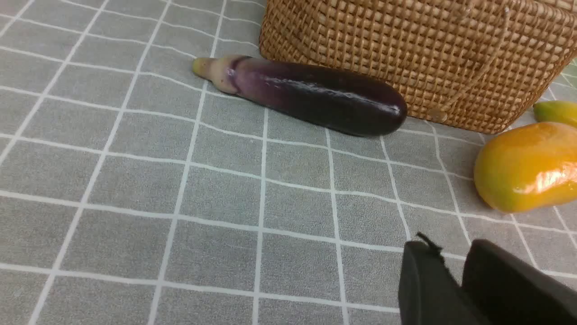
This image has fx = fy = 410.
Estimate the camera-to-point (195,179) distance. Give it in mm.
254 millimetres
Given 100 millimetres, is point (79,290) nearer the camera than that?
No
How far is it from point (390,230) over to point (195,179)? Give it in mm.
133 millimetres
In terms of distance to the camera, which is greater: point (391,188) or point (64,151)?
Point (391,188)
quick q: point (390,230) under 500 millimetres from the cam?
Yes
